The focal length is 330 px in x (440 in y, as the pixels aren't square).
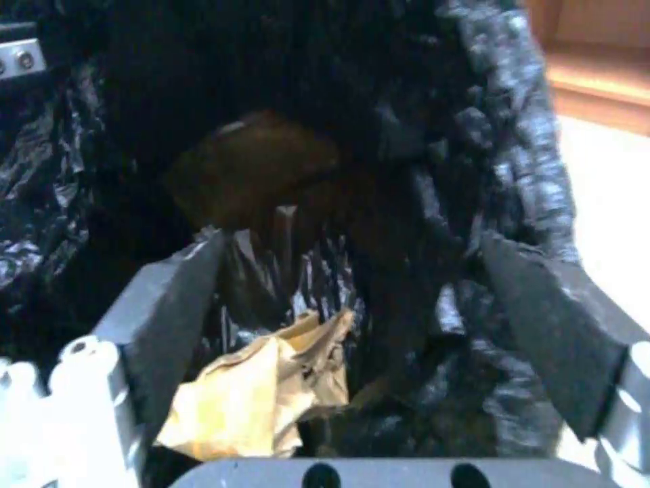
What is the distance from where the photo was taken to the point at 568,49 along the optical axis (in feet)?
3.139

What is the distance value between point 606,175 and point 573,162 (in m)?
0.062

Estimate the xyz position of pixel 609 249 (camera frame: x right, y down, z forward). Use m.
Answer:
(0.468, 0.004, 0.547)

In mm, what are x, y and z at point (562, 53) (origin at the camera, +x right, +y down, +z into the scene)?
(680, -417, 951)

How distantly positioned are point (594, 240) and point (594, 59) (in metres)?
0.553

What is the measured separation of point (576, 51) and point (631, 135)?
289 millimetres

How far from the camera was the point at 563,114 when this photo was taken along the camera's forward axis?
860 mm

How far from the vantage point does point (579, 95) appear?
828 mm

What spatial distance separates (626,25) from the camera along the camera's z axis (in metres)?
0.881

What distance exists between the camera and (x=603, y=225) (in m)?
0.587

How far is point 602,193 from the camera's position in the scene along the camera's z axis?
0.643 metres

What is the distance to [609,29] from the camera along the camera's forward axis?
2.988 ft

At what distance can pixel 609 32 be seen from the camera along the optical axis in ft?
2.997

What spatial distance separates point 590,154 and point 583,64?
0.892ft
